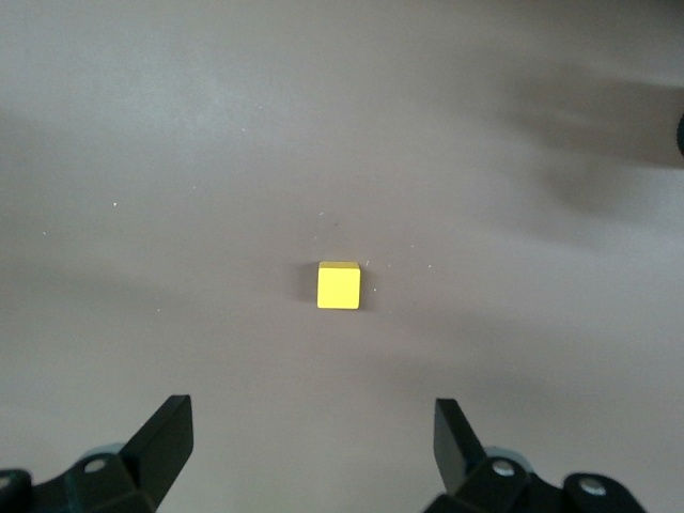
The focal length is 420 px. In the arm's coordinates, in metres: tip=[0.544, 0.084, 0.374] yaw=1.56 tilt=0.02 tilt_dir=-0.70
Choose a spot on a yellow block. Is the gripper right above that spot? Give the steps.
Yellow block: at (338, 277)
Spot straight below the gripper: (335, 272)
Gap right in the image ≈ 0.003 m
Gap up in the image ≈ -0.006 m
Image right, in the arm's axes = (cos(yaw), sin(yaw)) = (cos(1.56), sin(1.56)) = (0.011, 1.000)
Image up, in the arm's axes = (-sin(yaw), cos(yaw)) = (-1.000, 0.011)
Move = gap right × image right + gap up × image up = 0.003 × (0.011, 1.000) + (-0.006) × (-1.000, 0.011) = (0.006, 0.003) m
New position = tip + move = (0.544, 0.084) + (0.006, 0.003) = (0.550, 0.087) m
Length of the move = √(0.006² + 0.003²) = 0.007 m
Lined up (within 0.02 m)? 0.007 < 0.02, so yes
